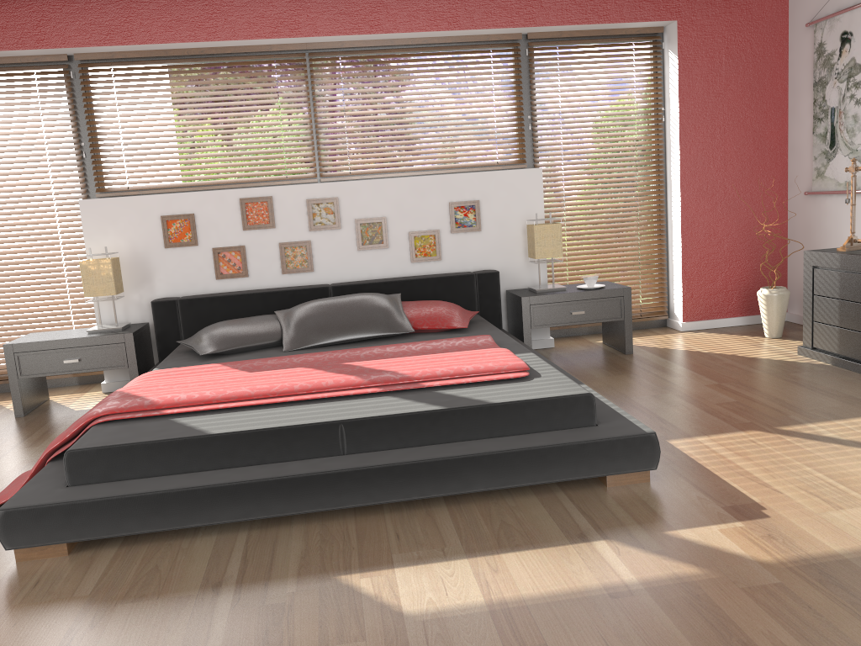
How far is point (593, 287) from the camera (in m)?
4.722
